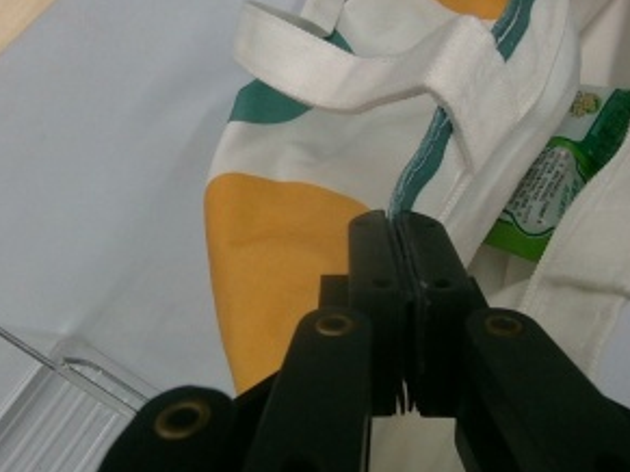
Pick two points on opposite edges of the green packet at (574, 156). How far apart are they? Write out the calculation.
Actual span ≈ 10.0 cm
Opposite edges: (513, 252), (617, 89)
Span in the image = √((617 − 513)² + (252 − 89)²) = 193 px
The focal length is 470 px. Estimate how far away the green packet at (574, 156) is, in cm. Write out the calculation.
Distance = focal length × actual span ÷ span in the image = 470 × 10.0 ÷ 193 = 24.4 cm
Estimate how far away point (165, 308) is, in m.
0.258
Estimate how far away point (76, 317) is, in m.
0.253
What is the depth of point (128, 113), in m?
0.292
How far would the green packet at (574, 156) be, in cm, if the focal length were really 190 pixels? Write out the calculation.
Distance = focal length × actual span ÷ span in the image = 190 × 10.0 ÷ 193 = 9.8 cm
